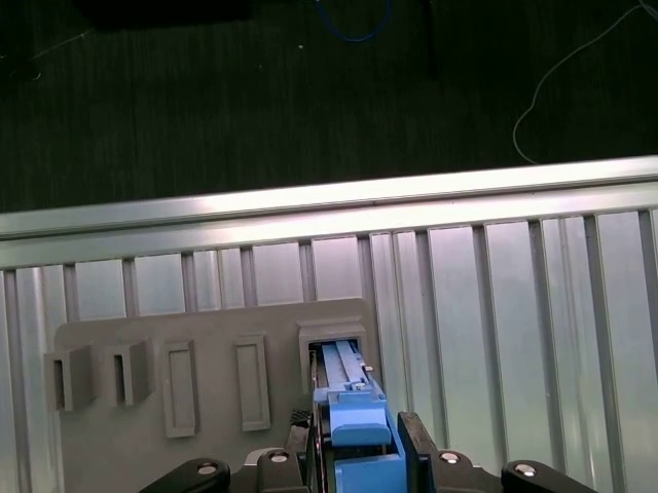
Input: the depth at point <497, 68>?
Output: Approx. 112.9 centimeters.
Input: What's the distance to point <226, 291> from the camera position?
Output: Approx. 27.3 centimeters.
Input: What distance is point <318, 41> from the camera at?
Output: Approx. 111.0 centimeters.
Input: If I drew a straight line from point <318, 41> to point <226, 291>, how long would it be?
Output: Approx. 103.3 centimeters.
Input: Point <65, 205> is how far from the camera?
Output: Approx. 106.2 centimeters.
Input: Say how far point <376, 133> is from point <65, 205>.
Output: Approx. 85.0 centimeters.
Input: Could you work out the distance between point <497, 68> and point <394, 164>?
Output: Approx. 40.7 centimeters.
